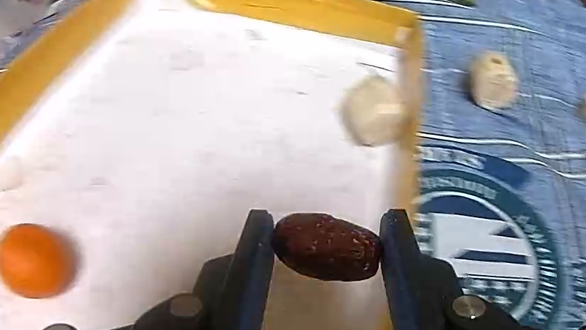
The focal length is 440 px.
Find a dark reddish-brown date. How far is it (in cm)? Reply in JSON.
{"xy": [327, 248], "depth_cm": 11.0}
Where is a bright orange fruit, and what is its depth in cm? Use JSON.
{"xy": [35, 261], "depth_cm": 14.5}
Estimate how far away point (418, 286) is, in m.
0.087
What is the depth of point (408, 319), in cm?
8.0
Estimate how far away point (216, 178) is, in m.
0.226
